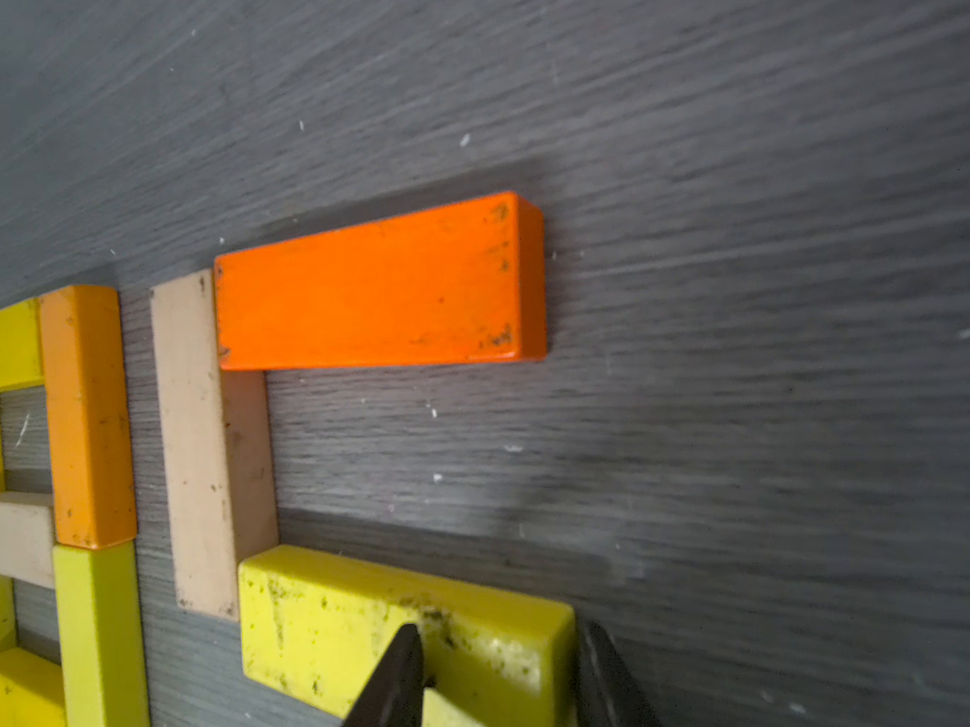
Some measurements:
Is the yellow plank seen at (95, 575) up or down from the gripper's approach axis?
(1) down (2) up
(1) down
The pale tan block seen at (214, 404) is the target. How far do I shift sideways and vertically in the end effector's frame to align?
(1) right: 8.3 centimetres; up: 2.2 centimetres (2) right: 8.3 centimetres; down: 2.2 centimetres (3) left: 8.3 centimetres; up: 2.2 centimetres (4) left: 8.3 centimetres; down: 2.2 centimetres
(3) left: 8.3 centimetres; up: 2.2 centimetres
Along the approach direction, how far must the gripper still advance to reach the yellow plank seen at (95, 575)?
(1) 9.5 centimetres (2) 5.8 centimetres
(2) 5.8 centimetres
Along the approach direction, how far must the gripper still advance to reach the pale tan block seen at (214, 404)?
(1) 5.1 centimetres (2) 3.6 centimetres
(1) 5.1 centimetres
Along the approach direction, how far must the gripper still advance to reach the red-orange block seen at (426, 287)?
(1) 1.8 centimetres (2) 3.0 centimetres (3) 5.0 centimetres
(2) 3.0 centimetres
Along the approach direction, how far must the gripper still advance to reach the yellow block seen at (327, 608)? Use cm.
1.2 centimetres
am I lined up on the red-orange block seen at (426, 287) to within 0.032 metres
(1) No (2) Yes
(1) No
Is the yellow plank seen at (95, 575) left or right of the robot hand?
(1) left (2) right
(1) left
